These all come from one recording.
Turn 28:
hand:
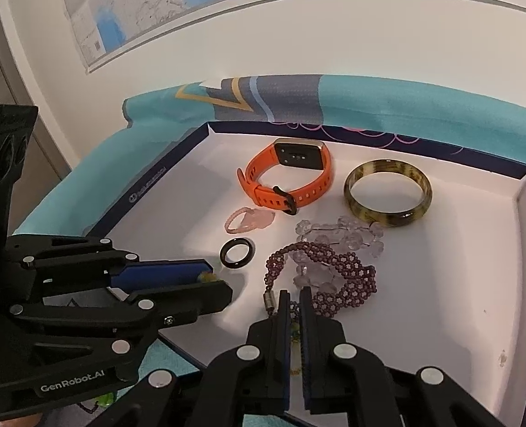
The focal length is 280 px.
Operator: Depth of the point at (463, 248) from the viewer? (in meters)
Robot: 0.134 m
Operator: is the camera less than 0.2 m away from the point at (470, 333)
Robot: Yes
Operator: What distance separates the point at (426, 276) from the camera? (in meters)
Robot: 0.131 m
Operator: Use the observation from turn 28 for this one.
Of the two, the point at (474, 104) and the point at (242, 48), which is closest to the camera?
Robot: The point at (474, 104)
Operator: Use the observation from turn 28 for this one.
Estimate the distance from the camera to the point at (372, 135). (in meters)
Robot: 0.191 m
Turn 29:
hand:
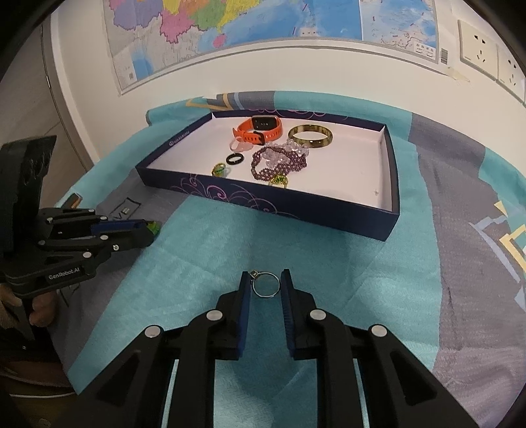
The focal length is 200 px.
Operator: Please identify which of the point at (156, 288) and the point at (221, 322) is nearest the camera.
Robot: The point at (221, 322)
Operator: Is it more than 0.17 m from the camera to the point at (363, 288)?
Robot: No
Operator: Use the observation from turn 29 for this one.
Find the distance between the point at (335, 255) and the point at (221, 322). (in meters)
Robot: 0.098 m
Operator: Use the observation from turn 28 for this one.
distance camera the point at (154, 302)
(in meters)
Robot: 0.113 m
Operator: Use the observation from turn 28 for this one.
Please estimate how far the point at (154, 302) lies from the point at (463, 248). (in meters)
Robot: 0.169 m
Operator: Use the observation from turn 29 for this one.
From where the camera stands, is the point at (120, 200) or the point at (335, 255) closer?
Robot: The point at (335, 255)
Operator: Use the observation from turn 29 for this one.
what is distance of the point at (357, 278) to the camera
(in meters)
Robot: 0.126 m
